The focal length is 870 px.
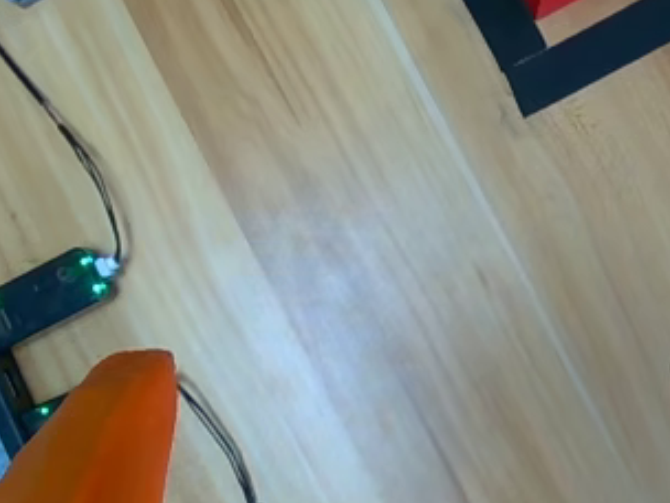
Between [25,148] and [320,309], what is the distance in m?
0.14

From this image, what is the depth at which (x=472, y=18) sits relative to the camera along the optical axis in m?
0.34

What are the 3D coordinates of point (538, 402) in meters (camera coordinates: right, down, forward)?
(0.080, 0.059, 0.332)

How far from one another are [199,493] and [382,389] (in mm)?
87

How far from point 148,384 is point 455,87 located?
243 millimetres

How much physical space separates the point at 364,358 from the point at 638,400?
0.11 m

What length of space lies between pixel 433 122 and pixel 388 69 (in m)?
0.03

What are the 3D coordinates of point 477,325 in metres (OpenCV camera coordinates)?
(0.056, 0.029, 0.337)

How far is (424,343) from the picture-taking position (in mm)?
340

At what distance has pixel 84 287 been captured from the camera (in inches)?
13.78

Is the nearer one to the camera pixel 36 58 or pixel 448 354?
pixel 448 354

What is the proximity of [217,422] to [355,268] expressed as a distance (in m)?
0.09

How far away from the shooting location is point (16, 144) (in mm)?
371

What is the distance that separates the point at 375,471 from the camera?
1.118 feet

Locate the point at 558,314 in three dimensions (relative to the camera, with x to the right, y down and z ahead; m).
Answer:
(0.088, 0.025, 0.332)

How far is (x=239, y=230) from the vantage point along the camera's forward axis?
35.4 centimetres

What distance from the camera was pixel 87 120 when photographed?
1.203ft

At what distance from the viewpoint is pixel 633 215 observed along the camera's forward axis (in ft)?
1.08

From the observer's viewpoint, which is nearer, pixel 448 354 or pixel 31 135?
pixel 448 354

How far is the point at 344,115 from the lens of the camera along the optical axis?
349 millimetres

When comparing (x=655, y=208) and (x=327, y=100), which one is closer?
(x=655, y=208)
